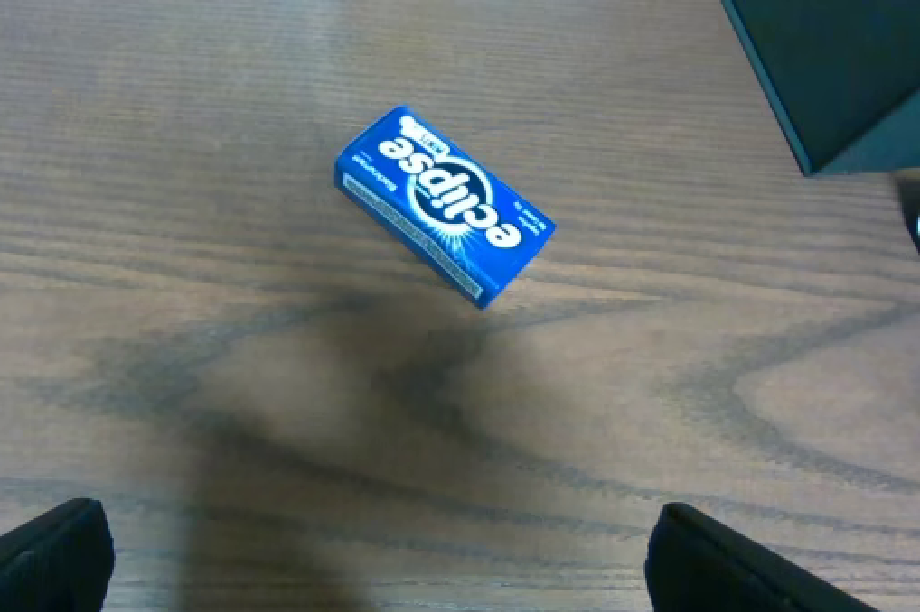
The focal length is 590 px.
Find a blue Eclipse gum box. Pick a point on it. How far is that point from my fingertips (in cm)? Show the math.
Where the fingertips would meet: at (369, 533), depth ≈ 9.5 cm
Blue Eclipse gum box: at (472, 228), depth ≈ 20.6 cm
Ahead = object depth - fingertip depth = 20.6 - 9.5 = 11.1 cm
Right of the fingertips ≈ 3.5 cm
Down from the fingertips ≈ -6.8 cm
Total distance = sqrt(ahead^2 + right^2 + down^2) = sqrt(11.1^2 + 3.5^2 + (-6.8)^2) = 13.5 cm
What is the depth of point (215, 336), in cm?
20.9
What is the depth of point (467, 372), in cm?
21.1
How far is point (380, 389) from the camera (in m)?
0.207
